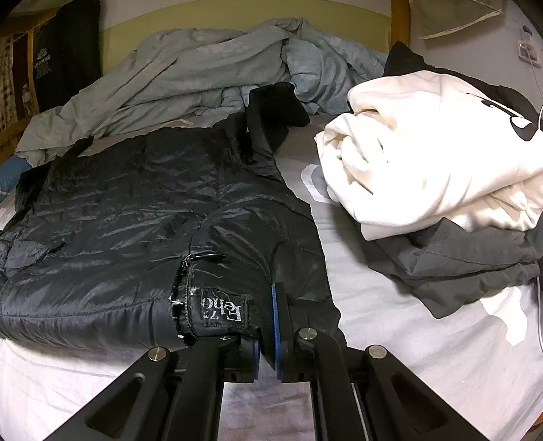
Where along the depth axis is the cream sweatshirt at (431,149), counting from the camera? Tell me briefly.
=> 136 millimeters from the camera.
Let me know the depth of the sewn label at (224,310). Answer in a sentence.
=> Its depth is about 89 millimeters.
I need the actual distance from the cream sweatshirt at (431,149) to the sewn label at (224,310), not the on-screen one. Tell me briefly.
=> Roughly 178 millimeters in a straight line.
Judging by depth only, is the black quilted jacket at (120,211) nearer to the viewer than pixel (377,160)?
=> No.
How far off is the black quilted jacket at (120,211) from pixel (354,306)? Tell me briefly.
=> Best guess: 269 millimeters.
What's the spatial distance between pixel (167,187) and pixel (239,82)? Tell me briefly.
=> Just about 508 millimeters.
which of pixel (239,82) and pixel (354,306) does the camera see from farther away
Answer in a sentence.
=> I think pixel (239,82).
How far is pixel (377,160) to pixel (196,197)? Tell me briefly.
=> Estimated: 192 millimeters.
